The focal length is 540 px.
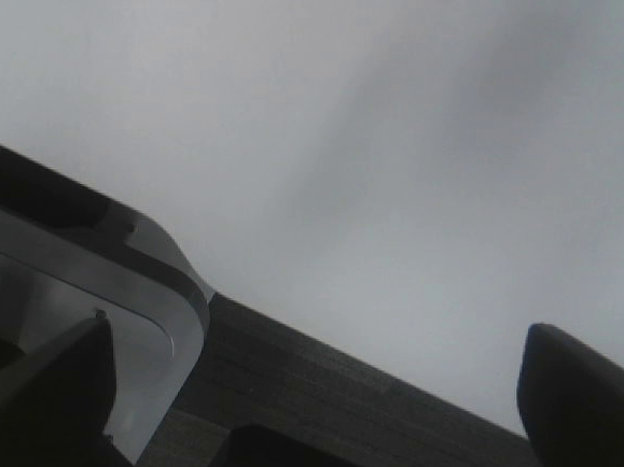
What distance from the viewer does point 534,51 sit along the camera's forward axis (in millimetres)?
252

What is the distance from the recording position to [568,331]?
0.31m

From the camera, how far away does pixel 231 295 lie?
0.968 ft

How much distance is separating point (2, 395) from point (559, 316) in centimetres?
29.0

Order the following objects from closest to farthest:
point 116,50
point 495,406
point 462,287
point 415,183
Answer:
point 116,50 → point 415,183 → point 462,287 → point 495,406

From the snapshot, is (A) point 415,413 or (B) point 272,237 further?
(A) point 415,413

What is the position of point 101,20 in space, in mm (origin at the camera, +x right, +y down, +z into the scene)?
(-94, -95, 243)

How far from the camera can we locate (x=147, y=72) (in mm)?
252

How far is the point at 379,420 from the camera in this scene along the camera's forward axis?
1351mm

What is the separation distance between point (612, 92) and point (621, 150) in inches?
1.20

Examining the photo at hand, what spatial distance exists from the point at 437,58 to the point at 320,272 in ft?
0.41

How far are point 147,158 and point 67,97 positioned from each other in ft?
0.15

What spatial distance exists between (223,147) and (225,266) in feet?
0.21

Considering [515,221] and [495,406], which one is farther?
[495,406]

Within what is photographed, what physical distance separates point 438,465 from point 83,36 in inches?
55.92

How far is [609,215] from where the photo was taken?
0.28 meters

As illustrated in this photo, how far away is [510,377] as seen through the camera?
319 millimetres

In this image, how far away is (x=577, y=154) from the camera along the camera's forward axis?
271mm

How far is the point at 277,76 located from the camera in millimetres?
253

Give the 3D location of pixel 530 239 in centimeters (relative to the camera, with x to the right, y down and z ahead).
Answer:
(11.7, 0.3, 28.7)

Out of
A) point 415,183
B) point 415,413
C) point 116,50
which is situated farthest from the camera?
point 415,413

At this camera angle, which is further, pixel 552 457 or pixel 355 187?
pixel 355 187

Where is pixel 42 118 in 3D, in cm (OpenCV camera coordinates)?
(-12.7, -5.4, 25.8)
